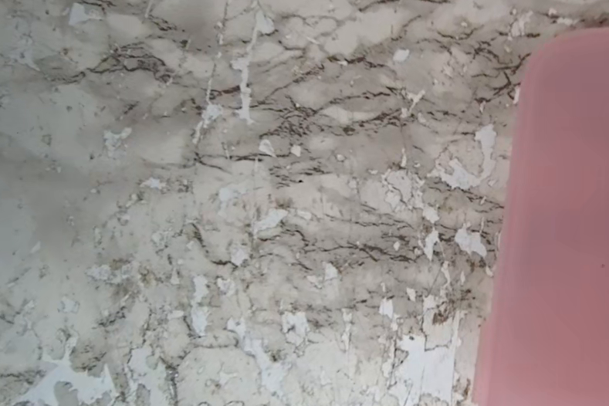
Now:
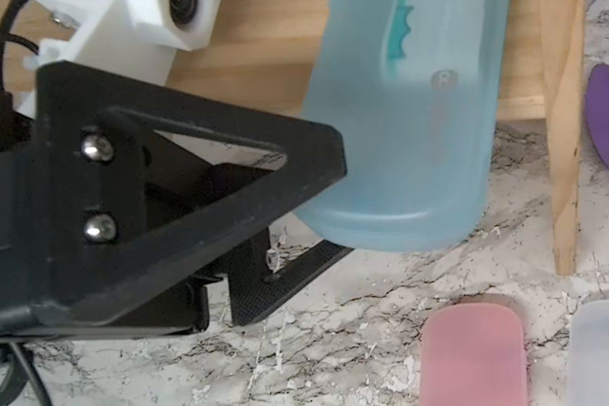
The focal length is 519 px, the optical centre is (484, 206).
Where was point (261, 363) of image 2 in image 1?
[214, 102]
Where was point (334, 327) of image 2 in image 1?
[346, 52]
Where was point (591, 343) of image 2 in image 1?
out of view
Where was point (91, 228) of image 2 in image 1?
out of view
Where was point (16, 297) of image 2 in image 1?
moved
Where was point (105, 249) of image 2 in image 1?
moved
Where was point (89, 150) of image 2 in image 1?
out of view
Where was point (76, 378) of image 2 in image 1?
out of view
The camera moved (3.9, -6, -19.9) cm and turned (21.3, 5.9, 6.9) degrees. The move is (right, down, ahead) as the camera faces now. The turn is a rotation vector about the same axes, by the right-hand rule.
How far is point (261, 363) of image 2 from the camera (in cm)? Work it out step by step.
Match in image 1: (214, 102)
Lens distortion: small, but non-square pixels can throw off triangulation
Depth ≈ 40.3 cm
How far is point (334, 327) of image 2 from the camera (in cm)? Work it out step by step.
Match in image 1: (346, 52)
Lens distortion: small, but non-square pixels can throw off triangulation
Depth ≈ 40.8 cm
